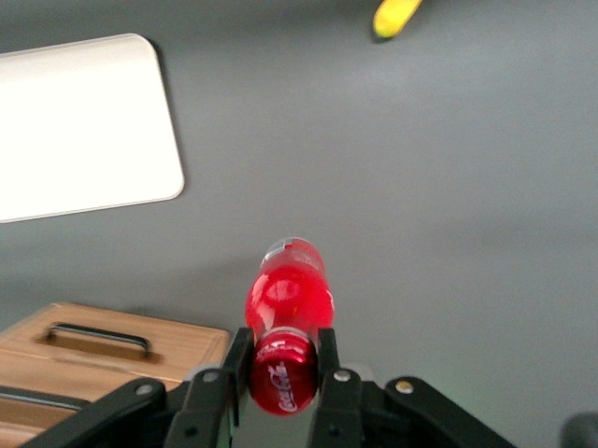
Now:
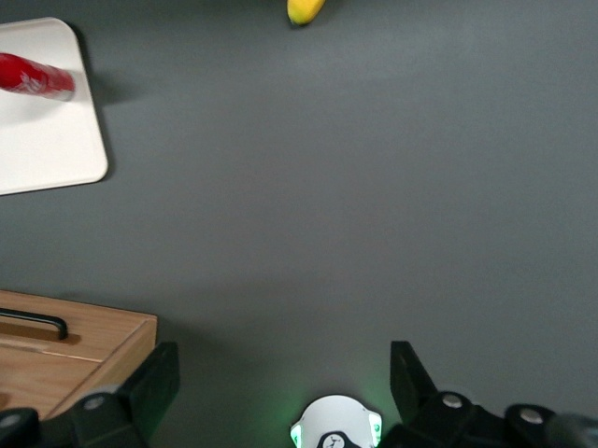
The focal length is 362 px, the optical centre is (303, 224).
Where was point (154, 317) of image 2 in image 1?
[225, 333]
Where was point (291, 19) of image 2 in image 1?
[379, 33]
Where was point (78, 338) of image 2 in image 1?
[160, 357]
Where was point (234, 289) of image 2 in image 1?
hidden
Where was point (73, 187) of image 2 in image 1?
[147, 203]
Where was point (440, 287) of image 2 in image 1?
[515, 303]
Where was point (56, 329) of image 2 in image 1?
[139, 348]
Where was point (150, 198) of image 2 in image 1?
[224, 214]
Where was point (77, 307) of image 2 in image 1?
[148, 322]
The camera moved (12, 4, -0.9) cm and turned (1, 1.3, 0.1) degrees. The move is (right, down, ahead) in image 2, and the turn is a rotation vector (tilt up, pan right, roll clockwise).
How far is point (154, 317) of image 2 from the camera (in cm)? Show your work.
In image 1: (225, 333)
Lens distortion: small
Without the rotation = (225, 333) rotated by (-1, -1.3, -0.1) degrees = (216, 341)
Shift in x = 216 − 154 = 62 px
Pixels from centre = 216 − 303 = -87 px
Depth = (focal length × move right − pixels from centre × move ahead) ÷ shift = (362 × 12 − (-87) × (-0.9)) ÷ 62 = (4344 − 78.3) ÷ 62 = 4265.7 ÷ 62 = 68.8 cm
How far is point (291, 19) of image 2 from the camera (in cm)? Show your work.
In image 1: (379, 33)
Lens distortion: small
Without the rotation = (379, 33) rotated by (-1, -1.3, -0.1) degrees = (370, 42)
Shift in x = 370 − 291 = 79 px
Pixels from centre = 370 − 303 = 67 px
Depth = (focal length × move right − pixels from centre × move ahead) ÷ shift = (362 × 12 − 67 × (-0.9)) ÷ 79 = (4344 − (-60.3)) ÷ 79 = 4404.3 ÷ 79 = 55.8 cm
